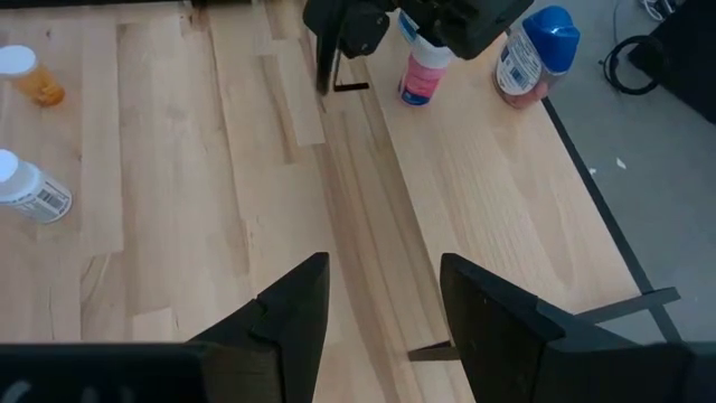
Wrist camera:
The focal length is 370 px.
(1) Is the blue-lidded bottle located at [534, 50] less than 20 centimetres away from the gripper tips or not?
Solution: no
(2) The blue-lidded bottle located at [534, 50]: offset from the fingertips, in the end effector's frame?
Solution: right 16.4 centimetres / up 7.3 centimetres / forward 29.2 centimetres
